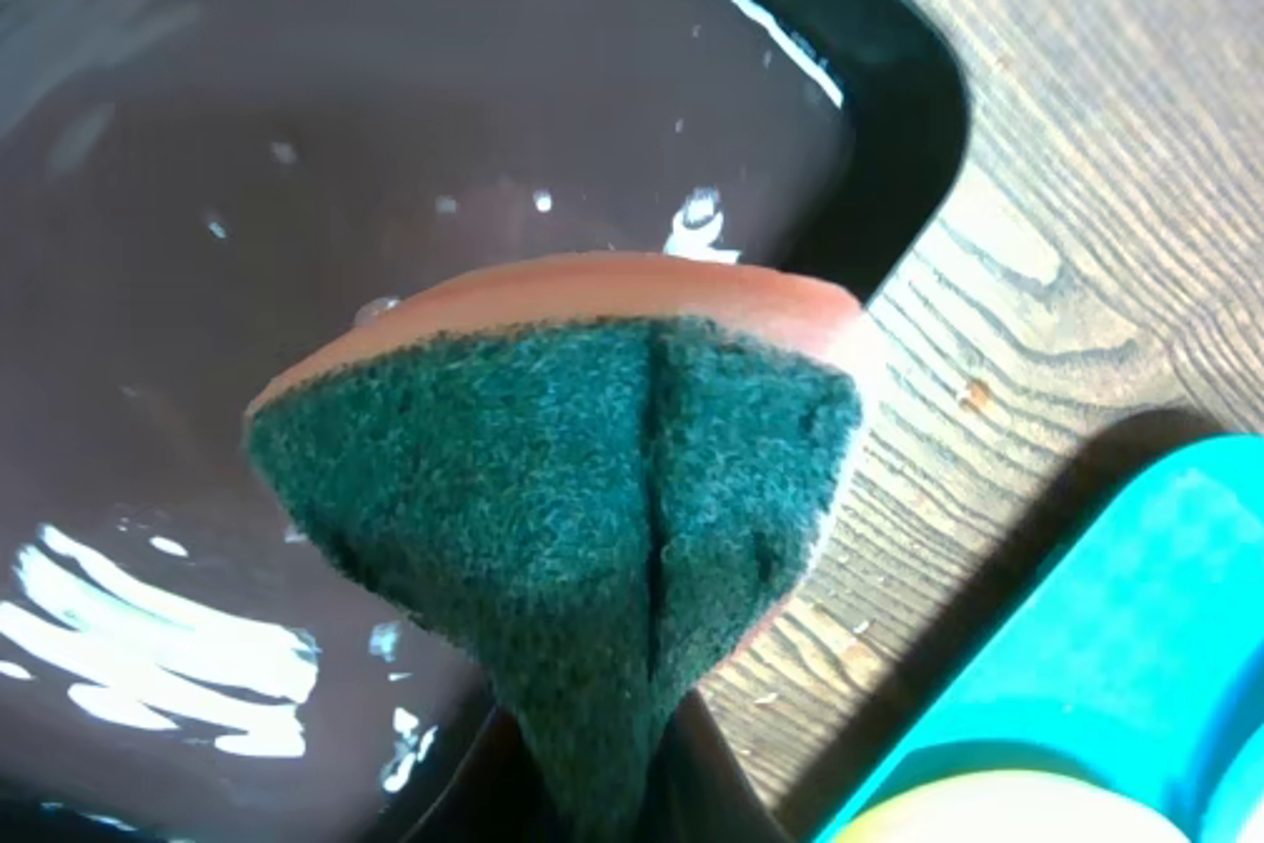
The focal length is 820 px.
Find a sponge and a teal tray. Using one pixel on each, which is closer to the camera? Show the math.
Sponge: pixel (554, 469), depth: about 6.4 cm
Teal tray: pixel (1205, 604), depth: about 27.0 cm
Compare the depths: 6.4 < 27.0
Closer: sponge
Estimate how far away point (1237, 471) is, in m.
0.249
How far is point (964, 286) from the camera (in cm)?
22.3
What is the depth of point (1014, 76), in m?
0.210
